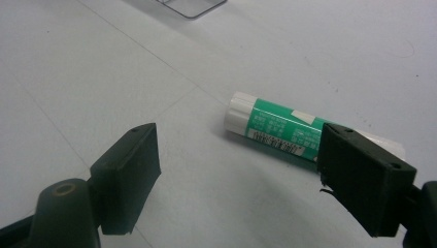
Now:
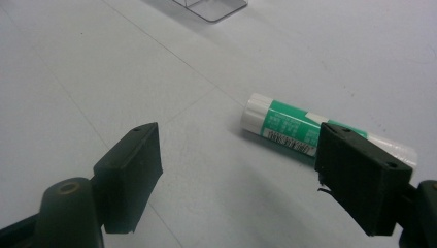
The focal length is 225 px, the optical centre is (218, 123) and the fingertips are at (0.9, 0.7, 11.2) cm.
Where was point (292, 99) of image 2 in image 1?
[276, 97]
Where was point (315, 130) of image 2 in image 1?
[303, 129]
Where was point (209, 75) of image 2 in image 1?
[189, 74]
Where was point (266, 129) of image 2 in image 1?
[251, 130]
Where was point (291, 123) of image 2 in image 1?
[276, 122]
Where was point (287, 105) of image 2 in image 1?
[271, 104]
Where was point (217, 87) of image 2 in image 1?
[198, 86]
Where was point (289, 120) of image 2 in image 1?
[274, 119]
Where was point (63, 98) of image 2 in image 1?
[27, 104]
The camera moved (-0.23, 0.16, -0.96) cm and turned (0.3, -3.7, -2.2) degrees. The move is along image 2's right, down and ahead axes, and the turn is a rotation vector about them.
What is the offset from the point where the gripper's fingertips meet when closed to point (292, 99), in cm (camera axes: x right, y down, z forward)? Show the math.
In image 1: (276, 97)
Lens distortion: small
Corrected for the turn = (276, 97) rotated by (-0.3, 3.7, 2.2) degrees = (293, 100)
Parallax in x = 293 - 292 = 1 px, too small to triangulate
Depth by eye ≈ 17.6 cm
Right of the camera = (x - centre x) × depth / focal length = (292 - 218) × 17.6 / 225 = 5.8 cm
Down from the camera = (y - centre y) × depth / focal length = (99 - 123) × 17.6 / 225 = -1.9 cm
From the fingertips = (right, down, depth) - fingertips = (5.8, -1.9, 17.6) - (0.9, 0.7, 11.2) = (4.9, -2.6, 6.4) cm
Between the fingers? no
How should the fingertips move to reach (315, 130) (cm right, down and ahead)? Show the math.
In image 1: (303, 129)
Lens distortion: small
Corrected for the turn = (303, 129) rotated by (-0.3, 3.7, 2.2) degrees = (320, 134)
Parallax in x = 320 - 315 = 5 px, too small to triangulate
Depth by eye ≈ 13.3 cm
Right of the camera = (x - centre x) × depth / focal length = (315 - 218) × 13.3 / 225 = 5.7 cm
Down from the camera = (y - centre y) × depth / focal length = (130 - 123) × 13.3 / 225 = 0.4 cm
From the fingertips = (right, down, depth) - fingertips = (5.7, 0.4, 13.3) - (0.9, 0.7, 11.2) = (4.8, -0.3, 2.1) cm
Between the fingers? no
